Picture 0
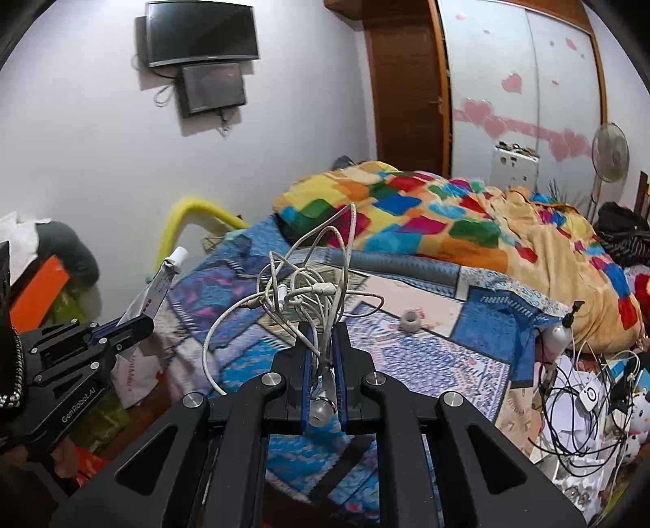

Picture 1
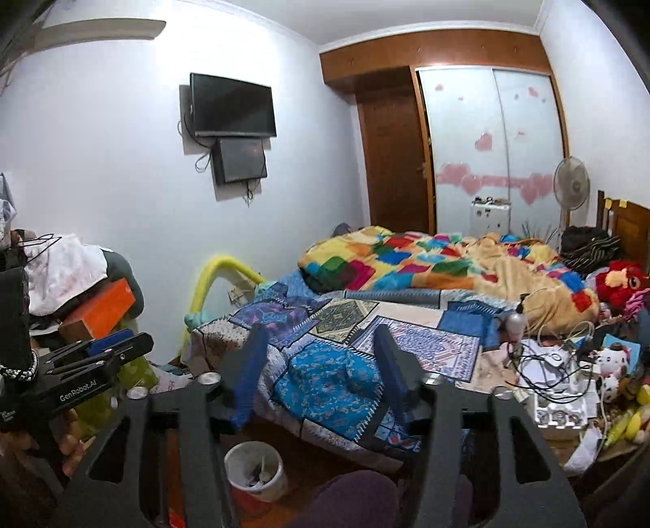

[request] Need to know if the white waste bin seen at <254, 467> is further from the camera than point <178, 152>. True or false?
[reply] False
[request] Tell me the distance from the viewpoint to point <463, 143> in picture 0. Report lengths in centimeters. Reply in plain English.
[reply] Looking through the camera, point <463, 143> in picture 0 is about 162.8 centimeters away.
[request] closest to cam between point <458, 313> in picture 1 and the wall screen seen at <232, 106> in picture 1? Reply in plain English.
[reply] Checking point <458, 313> in picture 1 against the wall screen seen at <232, 106> in picture 1, the one with less depth is point <458, 313> in picture 1.
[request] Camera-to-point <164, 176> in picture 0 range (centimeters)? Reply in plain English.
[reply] Seen from the camera, point <164, 176> in picture 0 lies at a depth of 101.8 centimeters.
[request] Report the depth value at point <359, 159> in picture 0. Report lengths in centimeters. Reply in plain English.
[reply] The distance between the lens and point <359, 159> in picture 0 is 265.1 centimeters.
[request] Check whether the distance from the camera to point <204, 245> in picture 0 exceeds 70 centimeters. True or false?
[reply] True
